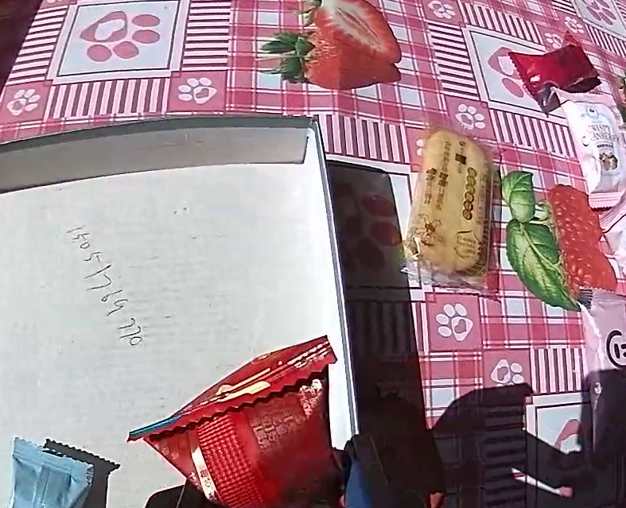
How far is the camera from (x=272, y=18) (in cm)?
27.2

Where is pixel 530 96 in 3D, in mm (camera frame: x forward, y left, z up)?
(294, -145, 109)

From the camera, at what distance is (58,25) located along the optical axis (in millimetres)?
248

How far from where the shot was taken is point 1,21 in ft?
0.802

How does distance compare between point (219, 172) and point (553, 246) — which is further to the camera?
point (553, 246)

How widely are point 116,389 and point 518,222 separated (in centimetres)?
22.2

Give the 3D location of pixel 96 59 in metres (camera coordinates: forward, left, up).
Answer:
(0.243, 0.119, 0.115)

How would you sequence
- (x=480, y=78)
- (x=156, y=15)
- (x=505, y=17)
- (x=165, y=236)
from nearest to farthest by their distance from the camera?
(x=165, y=236) → (x=156, y=15) → (x=480, y=78) → (x=505, y=17)

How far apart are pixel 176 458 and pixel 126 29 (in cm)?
25.3

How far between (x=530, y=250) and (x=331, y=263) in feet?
0.420

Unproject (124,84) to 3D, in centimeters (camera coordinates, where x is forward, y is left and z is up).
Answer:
(24.0, 9.9, 9.4)

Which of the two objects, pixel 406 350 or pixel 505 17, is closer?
pixel 406 350

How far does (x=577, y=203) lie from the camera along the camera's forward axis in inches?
10.75

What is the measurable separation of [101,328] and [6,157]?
3.61 inches

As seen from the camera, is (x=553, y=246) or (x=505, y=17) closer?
(x=553, y=246)

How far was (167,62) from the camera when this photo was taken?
249 millimetres

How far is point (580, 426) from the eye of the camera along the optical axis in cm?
22.8

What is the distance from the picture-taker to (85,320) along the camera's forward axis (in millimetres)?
197

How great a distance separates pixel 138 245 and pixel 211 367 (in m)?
0.065

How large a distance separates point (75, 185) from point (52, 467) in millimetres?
130

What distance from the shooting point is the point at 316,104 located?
253mm

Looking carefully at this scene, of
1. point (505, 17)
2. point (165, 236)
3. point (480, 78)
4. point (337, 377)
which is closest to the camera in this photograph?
point (337, 377)

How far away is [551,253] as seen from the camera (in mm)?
256
